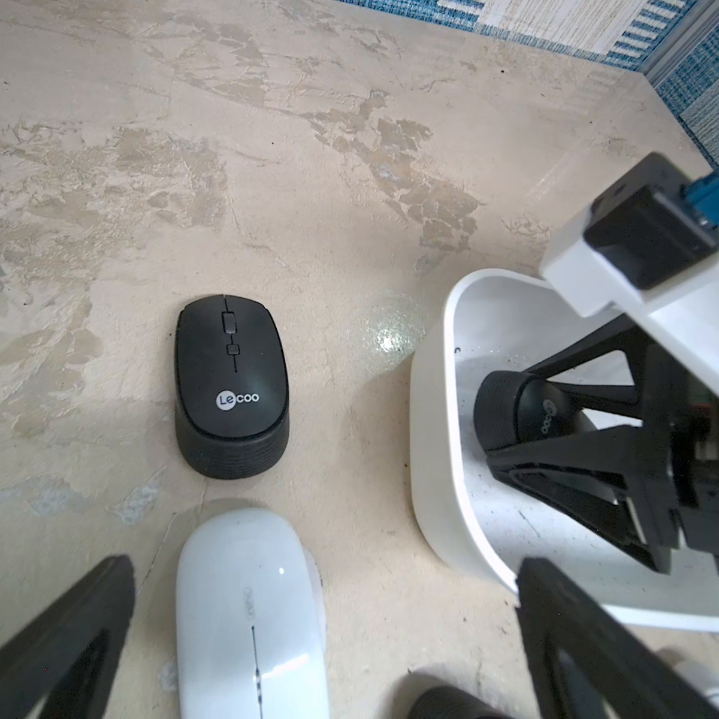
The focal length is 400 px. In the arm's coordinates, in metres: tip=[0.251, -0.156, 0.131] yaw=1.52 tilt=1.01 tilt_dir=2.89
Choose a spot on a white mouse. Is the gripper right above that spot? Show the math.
White mouse: pixel (250, 603)
Going straight down, the gripper lands at: (271, 583)
Gap right in the image ≈ -0.008 m
Gap up in the image ≈ -0.007 m
Image right, in the arm's axes = (cos(yaw), sin(yaw)) = (cos(1.52), sin(1.52)) = (0.051, 0.999)
Image up, in the arm's axes = (-sin(yaw), cos(yaw)) = (-0.999, 0.051)
Move = gap right × image right + gap up × image up = -0.008 × (0.051, 0.999) + (-0.007) × (-0.999, 0.051) = (0.007, -0.008) m
Goal = tip + move = (0.251, -0.156) + (0.007, -0.008) = (0.258, -0.164) m
Distance to move = √(0.007² + (-0.008)²) = 0.011 m
Lined up (within 0.02 m)? 0.011 < 0.02, so yes
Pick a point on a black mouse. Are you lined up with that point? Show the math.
Black mouse: pixel (230, 370)
Going straight down, the gripper lands at: (271, 583)
Gap right in the image ≈ -0.027 m
Gap up in the image ≈ 0.087 m
Image right, in the arm's axes = (cos(yaw), sin(yaw)) = (cos(1.52), sin(1.52)) = (0.051, 0.999)
Image up, in the arm's axes = (-sin(yaw), cos(yaw)) = (-0.999, 0.051)
Move = gap right × image right + gap up × image up = -0.027 × (0.051, 0.999) + 0.087 × (-0.999, 0.051) = (-0.088, -0.023) m
Goal = tip + move = (0.251, -0.156) + (-0.088, -0.023) = (0.163, -0.179) m
Distance to move = √((-0.088)² + (-0.023)²) = 0.091 m
Lined up (within 0.02 m)? 0.091 ≥ 0.02, so no
